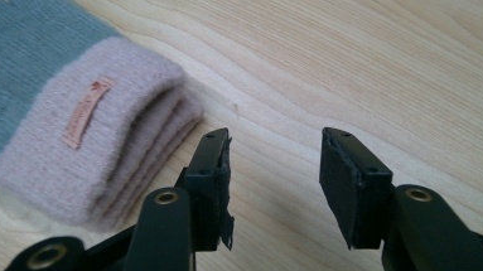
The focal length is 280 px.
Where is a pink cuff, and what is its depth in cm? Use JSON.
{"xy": [81, 136], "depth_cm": 11.0}
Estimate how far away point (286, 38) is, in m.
0.172
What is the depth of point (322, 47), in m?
0.169
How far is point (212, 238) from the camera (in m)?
0.073
